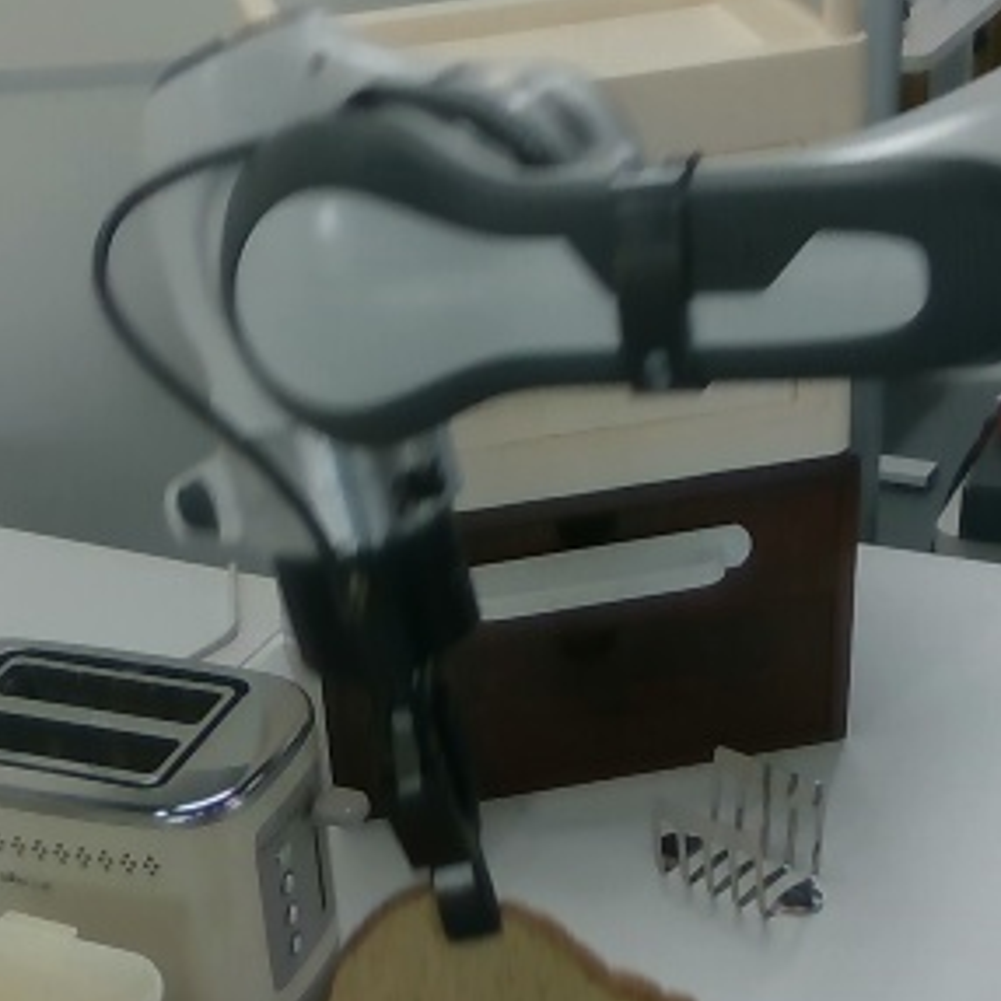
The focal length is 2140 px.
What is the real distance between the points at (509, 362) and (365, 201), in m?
0.06
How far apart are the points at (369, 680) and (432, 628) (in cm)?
3.1
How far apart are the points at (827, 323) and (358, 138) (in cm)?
15.5
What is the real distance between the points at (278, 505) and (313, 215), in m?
0.17
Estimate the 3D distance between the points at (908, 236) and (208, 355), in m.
0.29
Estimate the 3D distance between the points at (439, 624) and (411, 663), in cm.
1.8
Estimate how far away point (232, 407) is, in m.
0.79
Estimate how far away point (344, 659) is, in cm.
81.9
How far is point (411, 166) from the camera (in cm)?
64.2
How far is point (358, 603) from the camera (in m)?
0.81
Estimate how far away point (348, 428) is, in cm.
67.9
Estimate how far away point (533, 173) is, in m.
0.69
